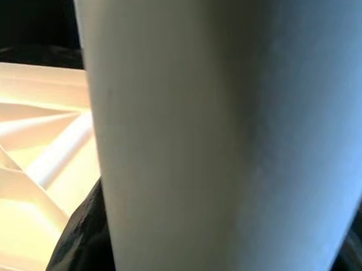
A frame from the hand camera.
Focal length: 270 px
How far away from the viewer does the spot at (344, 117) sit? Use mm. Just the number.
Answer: 47
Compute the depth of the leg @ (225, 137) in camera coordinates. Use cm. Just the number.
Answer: 4.8
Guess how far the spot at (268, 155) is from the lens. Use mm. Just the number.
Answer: 49
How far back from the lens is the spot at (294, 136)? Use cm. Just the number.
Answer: 4.7
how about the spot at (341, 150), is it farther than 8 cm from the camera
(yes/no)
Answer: No
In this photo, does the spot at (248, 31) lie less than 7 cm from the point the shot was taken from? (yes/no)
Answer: Yes
